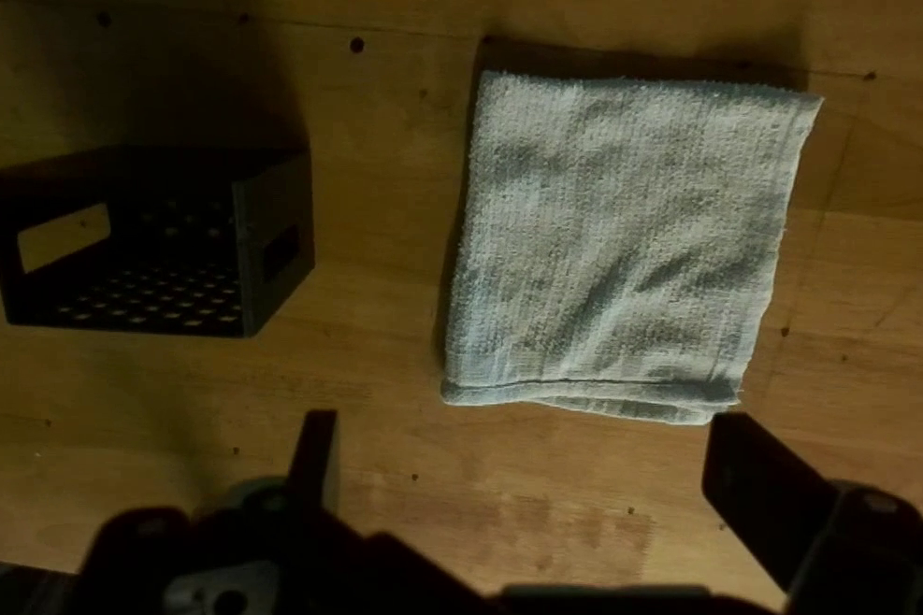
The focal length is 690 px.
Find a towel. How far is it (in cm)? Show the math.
Pixel: (617, 247)
Endpoints: (459, 217), (776, 265)
Apparent span = √((776 - 459)² + (265 - 217)²) = 321 px
Real span ≈ 19.2 cm
Depth = focal length · real span / apparent span = 690 · 19.2 / 321 = 41.3 cm
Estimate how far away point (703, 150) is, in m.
0.399
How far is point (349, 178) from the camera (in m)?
0.442
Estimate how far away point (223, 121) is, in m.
0.439
